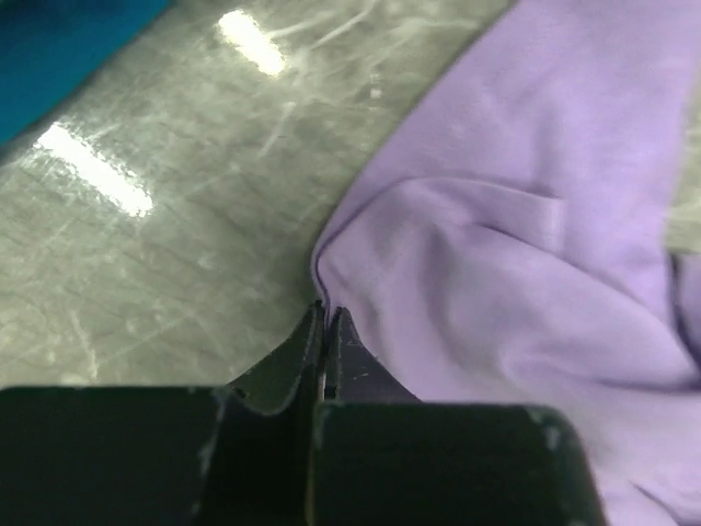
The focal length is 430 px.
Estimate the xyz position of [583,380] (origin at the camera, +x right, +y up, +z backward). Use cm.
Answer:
(8.8, -4.3, -15.9)

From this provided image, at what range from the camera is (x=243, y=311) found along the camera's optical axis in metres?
0.155

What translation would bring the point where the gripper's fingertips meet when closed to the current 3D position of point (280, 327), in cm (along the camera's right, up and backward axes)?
(-2.0, -0.5, -1.2)

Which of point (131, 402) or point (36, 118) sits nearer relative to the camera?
point (131, 402)

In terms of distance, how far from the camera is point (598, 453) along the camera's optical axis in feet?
0.522

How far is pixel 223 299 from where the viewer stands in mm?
151

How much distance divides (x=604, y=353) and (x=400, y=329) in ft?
0.248

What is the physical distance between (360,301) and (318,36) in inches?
3.48

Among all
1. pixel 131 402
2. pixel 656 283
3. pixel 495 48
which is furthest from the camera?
pixel 656 283

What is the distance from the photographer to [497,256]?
0.500ft

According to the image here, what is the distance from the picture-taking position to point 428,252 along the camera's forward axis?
0.155 meters

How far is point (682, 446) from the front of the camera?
157 millimetres

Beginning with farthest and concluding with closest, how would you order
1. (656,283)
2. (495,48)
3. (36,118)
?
(656,283), (495,48), (36,118)

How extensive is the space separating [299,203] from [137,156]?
0.052m

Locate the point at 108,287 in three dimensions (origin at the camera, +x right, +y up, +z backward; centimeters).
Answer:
(-7.8, -0.7, -13.9)

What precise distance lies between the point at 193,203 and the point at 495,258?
4.12 inches

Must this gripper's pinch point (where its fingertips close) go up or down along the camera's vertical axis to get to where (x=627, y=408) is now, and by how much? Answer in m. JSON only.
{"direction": "down", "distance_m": 0.035}

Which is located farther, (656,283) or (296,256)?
(656,283)

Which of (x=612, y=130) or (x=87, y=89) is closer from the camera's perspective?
(x=87, y=89)

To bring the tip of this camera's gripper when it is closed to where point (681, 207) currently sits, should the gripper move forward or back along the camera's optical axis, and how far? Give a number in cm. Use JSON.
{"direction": "forward", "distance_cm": 4.6}

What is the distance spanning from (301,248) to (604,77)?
127mm

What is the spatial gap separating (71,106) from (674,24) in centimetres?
20.4

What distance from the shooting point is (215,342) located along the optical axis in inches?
6.13

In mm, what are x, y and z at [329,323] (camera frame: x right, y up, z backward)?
(-6, -17, -129)

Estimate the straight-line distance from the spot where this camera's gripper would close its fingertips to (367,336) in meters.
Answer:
0.019

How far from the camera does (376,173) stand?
14.9cm

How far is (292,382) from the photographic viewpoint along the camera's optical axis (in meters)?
0.082
